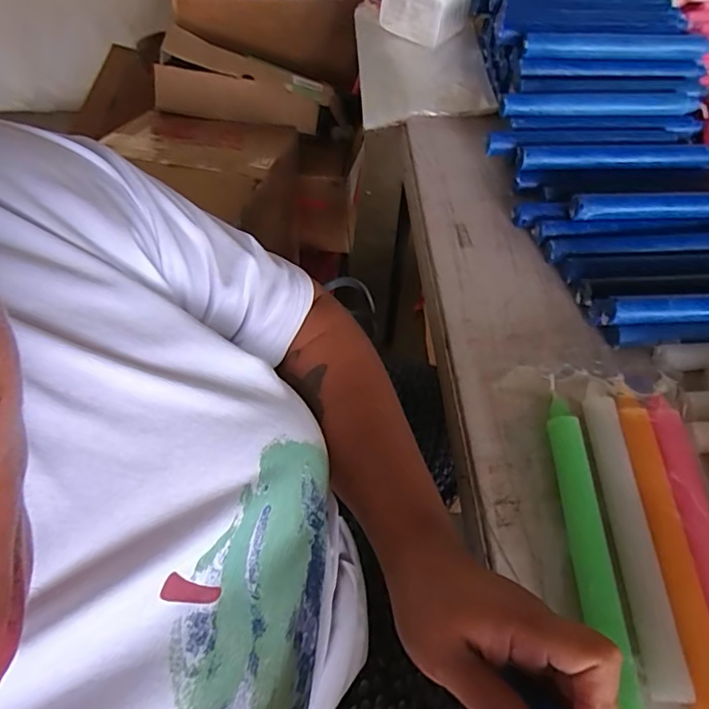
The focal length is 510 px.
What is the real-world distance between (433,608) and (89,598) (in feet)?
0.502

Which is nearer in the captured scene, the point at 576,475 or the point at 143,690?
the point at 143,690

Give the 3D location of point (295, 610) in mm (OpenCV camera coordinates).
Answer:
(-29, 125, 249)

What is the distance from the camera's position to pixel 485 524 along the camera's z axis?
1.171 ft

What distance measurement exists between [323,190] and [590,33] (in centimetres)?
48.7

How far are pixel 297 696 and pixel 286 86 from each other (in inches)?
32.81

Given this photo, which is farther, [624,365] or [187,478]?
[624,365]

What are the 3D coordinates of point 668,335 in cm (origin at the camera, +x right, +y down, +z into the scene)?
(25.6, -1.5, 41.5)

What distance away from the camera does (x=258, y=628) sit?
23.2 centimetres

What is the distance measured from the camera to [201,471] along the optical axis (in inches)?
8.83

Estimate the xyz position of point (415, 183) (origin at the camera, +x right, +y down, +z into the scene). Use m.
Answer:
(0.065, -0.184, 0.547)

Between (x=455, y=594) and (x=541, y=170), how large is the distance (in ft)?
1.370

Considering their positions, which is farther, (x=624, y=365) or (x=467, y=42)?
(x=467, y=42)

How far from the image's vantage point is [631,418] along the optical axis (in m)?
0.362

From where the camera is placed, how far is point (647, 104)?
526 millimetres

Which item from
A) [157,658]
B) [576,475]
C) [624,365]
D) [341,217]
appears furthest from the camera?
[341,217]

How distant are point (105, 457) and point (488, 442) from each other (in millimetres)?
272

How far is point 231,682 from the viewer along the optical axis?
8.46 inches

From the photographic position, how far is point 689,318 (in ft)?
1.338

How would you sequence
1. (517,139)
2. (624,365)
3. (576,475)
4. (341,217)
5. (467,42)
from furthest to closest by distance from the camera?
1. (341,217)
2. (467,42)
3. (517,139)
4. (624,365)
5. (576,475)

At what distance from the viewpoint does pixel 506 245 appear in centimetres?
48.8

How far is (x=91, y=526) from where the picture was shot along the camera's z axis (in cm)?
19.3

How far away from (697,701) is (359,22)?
78.8 centimetres
